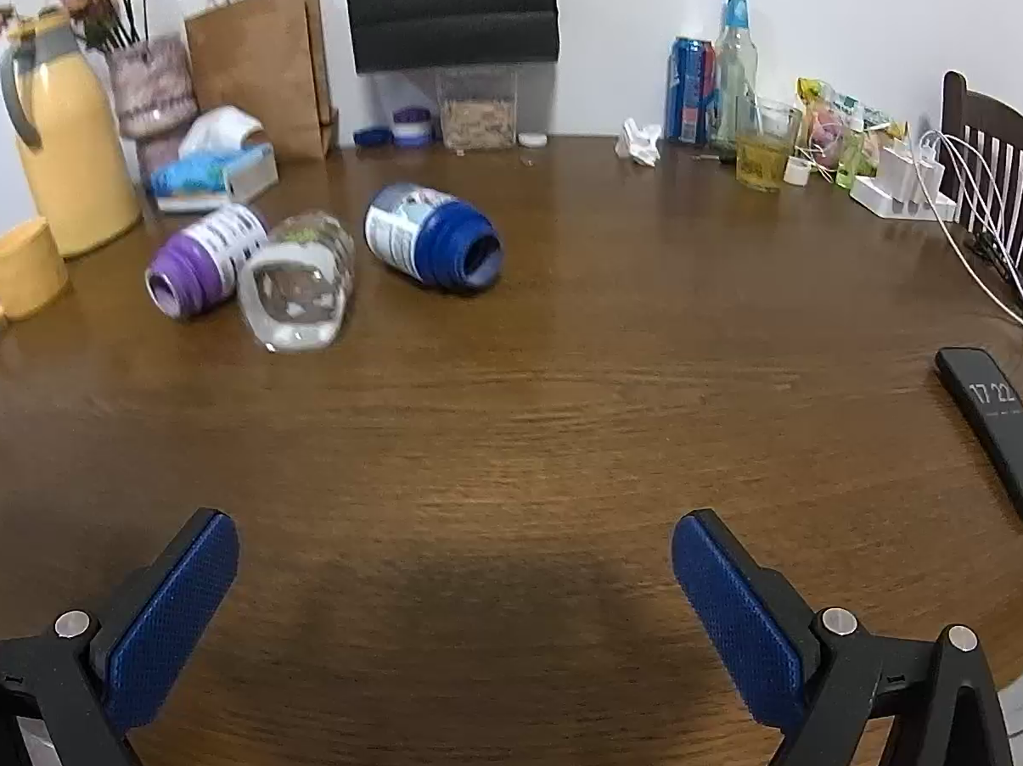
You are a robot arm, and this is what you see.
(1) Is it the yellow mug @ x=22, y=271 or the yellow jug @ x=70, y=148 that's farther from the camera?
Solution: the yellow jug
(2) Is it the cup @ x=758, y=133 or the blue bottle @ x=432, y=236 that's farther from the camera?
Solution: the cup
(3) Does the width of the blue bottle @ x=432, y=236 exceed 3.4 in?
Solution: no
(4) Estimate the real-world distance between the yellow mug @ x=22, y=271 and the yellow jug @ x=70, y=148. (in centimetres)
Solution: roughly 17 cm
